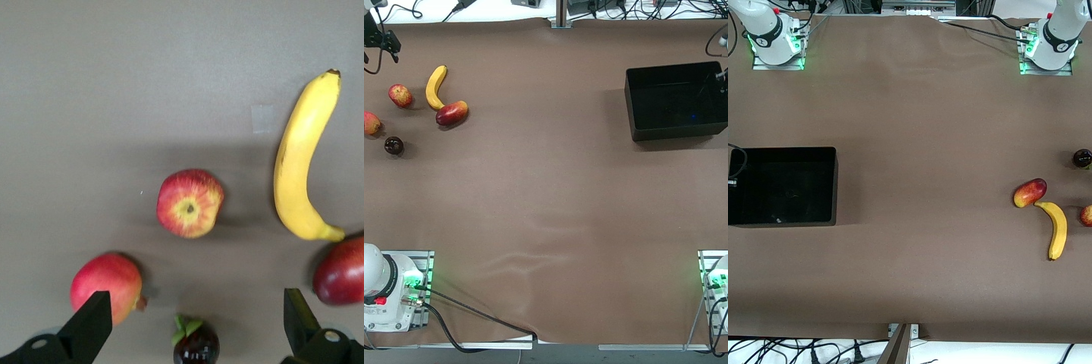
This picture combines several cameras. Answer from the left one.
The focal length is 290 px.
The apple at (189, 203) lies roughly 133 mm from the fingertips.
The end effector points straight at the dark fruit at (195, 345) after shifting 16 mm to the left and 146 mm down.
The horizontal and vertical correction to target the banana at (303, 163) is 99 mm to the right and 72 mm up.
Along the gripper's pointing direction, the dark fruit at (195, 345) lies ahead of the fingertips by 174 mm.
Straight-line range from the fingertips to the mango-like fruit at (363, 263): 223 mm.
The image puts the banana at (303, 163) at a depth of 303 mm.
